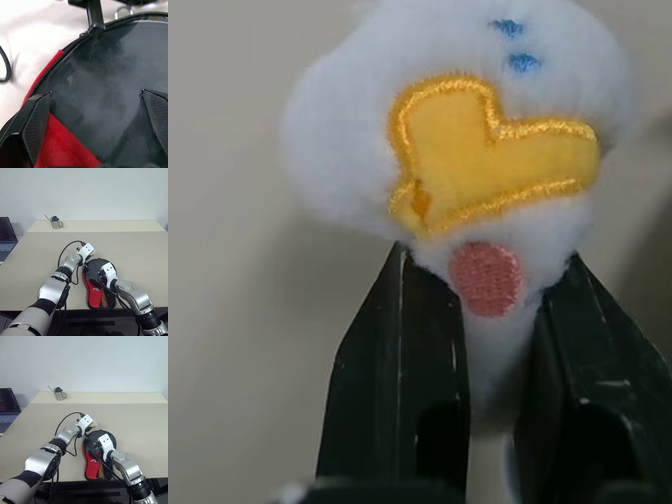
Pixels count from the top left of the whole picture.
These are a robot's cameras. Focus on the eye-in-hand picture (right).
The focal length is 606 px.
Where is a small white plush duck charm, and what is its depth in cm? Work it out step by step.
Location: (454, 98)
Edges: (284, 117), (583, 235)
Apparent span = sqrt((583 - 284)^2 + (235 - 117)^2) = 321 px
Actual span: about 4.3 cm
Distance = focal length * actual span / apparent span = 606 * 4.3 / 321 = 8.1 cm
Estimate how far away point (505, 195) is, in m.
0.07
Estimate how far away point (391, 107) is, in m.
0.08
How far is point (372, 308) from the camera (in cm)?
7.1
